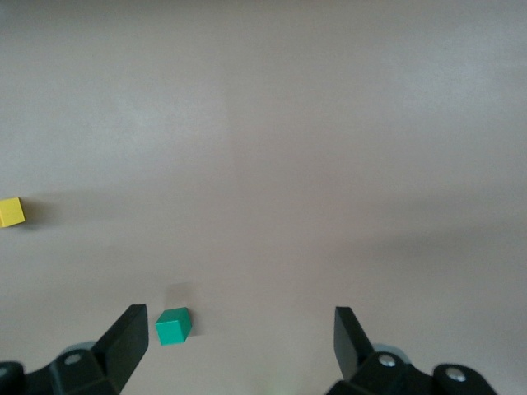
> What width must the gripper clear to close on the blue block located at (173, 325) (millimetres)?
66 millimetres
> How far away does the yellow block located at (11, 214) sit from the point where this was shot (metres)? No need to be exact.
0.61 metres
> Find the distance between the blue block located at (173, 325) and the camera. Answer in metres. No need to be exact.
0.60 metres
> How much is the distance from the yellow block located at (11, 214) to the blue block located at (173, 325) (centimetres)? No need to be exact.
38 centimetres
